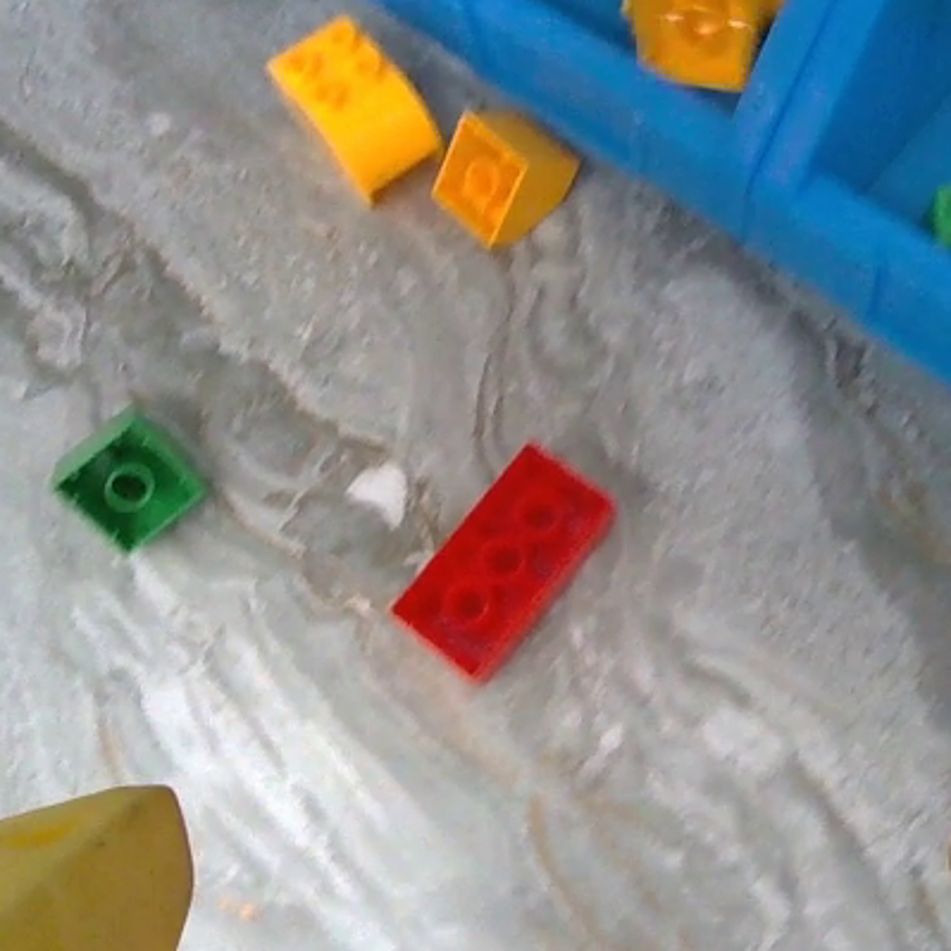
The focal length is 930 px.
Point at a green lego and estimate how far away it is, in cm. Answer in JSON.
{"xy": [127, 480], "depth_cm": 28.8}
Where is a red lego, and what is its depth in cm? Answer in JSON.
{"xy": [530, 532], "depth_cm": 26.6}
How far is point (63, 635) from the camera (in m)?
0.29
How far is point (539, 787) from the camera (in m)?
0.26
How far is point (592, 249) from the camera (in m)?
0.32
